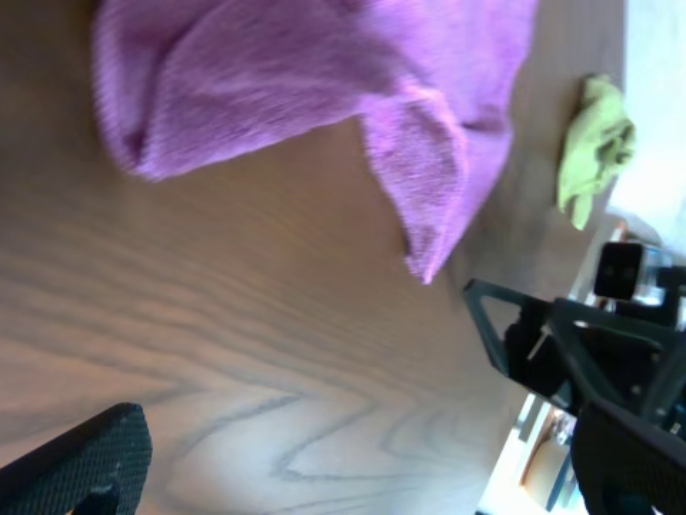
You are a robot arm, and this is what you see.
Tell me if the purple cloth at (226, 73) is further right than the fingers.
Options: No | Yes
No
Would a 10 cm advance of the TCP along its approach vector fall short of the purple cloth at (226, 73)?
Options: Yes | No
No
